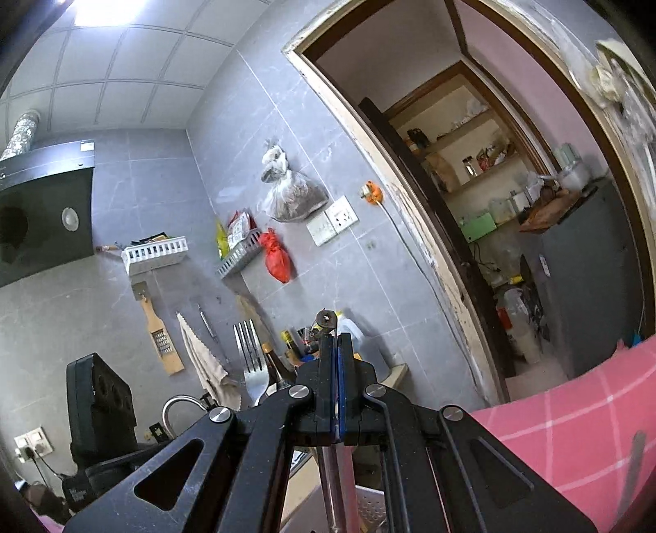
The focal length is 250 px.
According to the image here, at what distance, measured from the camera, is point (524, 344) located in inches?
47.44

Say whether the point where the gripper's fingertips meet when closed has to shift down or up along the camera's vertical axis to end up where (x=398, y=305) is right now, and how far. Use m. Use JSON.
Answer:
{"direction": "down", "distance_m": 0.048}

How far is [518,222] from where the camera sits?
4.614ft

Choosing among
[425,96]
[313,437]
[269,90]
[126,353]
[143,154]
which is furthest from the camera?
[425,96]

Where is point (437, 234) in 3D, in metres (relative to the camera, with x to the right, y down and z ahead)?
(0.306, -0.120, 0.666)

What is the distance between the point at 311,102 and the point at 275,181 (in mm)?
307

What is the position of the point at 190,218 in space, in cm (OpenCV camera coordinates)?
(-64.0, -27.1, 101.9)

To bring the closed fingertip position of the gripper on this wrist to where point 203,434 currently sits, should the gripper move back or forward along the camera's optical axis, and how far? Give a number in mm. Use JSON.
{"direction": "back", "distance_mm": 77}

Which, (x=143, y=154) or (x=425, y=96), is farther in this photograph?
(x=425, y=96)

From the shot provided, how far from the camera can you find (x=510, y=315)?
123.5 cm

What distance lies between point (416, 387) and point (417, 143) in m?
1.72

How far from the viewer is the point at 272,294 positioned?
40.15 inches

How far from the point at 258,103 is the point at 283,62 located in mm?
205

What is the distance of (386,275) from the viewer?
2.375 ft

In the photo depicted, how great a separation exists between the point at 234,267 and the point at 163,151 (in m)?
0.81

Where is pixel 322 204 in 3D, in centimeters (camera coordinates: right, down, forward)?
(-2.1, -22.6, 76.4)

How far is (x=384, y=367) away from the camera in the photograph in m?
0.73

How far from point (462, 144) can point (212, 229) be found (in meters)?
1.84

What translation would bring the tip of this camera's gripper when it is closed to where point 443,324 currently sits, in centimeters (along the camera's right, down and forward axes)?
(32.2, 9.9, 53.0)

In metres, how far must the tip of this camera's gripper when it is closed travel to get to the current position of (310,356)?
0.77

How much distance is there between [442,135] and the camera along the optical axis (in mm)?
1578

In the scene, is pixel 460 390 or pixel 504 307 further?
pixel 504 307

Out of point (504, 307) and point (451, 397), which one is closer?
point (451, 397)

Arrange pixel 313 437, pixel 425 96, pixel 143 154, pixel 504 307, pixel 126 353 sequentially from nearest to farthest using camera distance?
pixel 313 437 → pixel 126 353 → pixel 143 154 → pixel 504 307 → pixel 425 96

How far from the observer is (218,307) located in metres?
0.96

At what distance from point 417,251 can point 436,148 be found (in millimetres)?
1491

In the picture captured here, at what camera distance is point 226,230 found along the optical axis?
1059mm
